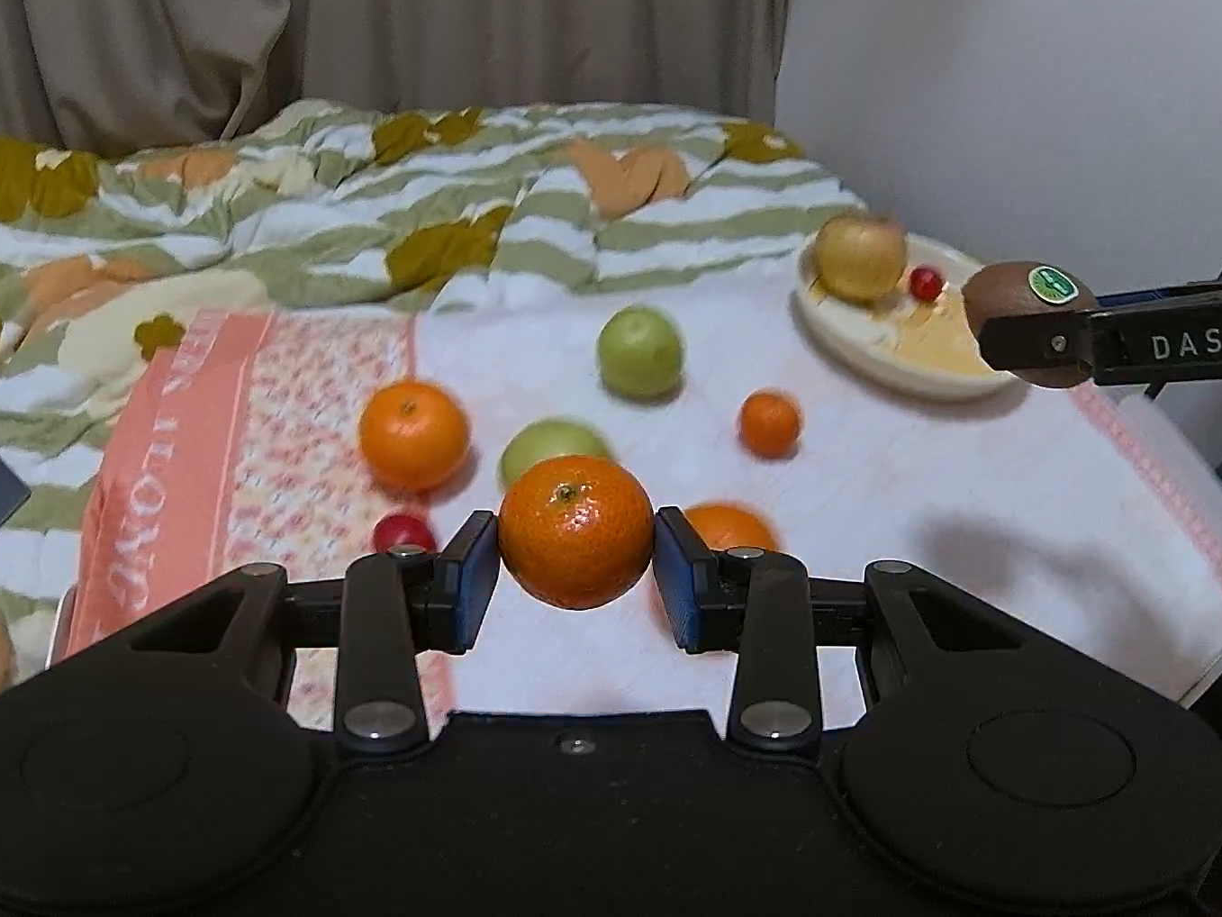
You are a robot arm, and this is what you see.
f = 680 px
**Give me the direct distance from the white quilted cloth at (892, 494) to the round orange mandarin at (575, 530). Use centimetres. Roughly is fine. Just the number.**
27

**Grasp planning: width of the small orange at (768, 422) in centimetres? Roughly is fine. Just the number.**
4

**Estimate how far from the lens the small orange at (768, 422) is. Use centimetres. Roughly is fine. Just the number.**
35

